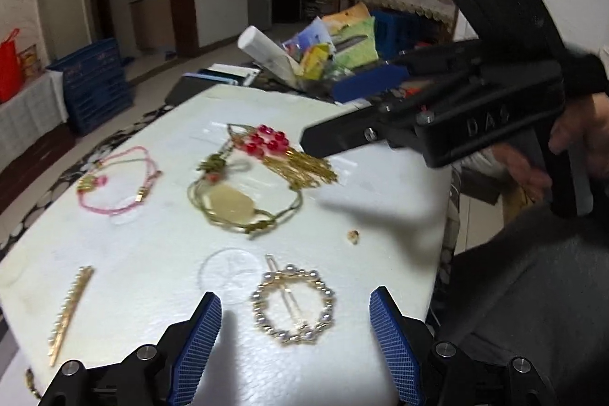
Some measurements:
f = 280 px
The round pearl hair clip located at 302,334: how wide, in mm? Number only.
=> 40
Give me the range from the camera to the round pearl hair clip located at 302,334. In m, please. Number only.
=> 0.123
